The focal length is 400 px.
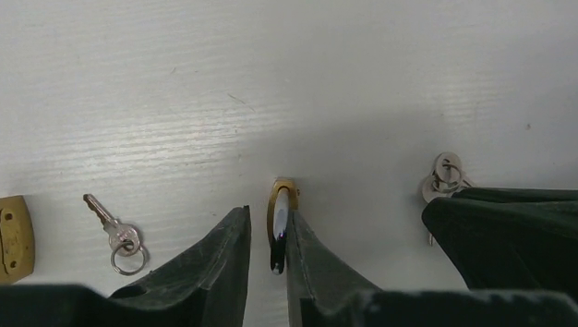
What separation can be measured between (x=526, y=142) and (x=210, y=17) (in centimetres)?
16.4

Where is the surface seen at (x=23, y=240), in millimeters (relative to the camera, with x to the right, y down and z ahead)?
(-115, 33, 169)

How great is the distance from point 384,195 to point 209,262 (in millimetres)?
120

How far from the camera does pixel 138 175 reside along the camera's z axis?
182 mm

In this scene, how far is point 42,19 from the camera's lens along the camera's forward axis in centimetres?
17.8

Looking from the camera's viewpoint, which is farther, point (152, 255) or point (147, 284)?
point (152, 255)

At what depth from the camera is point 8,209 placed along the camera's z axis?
0.164m

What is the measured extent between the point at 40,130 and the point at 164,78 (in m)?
0.061

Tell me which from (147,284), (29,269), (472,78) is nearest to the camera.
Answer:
(147,284)

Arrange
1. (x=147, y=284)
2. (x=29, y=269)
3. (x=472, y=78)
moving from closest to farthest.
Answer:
(x=147, y=284)
(x=29, y=269)
(x=472, y=78)

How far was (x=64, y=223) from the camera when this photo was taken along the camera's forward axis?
180 mm

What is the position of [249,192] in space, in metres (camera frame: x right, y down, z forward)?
(-0.018, 0.014, 0.187)

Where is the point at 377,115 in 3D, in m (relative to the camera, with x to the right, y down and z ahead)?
(0.042, -0.023, 0.192)

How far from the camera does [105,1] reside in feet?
0.591

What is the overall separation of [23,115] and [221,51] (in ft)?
0.308

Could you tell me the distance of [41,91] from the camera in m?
0.178

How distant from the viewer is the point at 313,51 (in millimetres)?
189

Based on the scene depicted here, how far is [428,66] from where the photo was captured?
0.194m

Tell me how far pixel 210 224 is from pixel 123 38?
0.094m

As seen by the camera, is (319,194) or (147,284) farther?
(319,194)

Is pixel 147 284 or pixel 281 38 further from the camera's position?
pixel 281 38

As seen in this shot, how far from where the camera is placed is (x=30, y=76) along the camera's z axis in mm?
178

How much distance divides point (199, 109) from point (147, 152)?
0.031 m
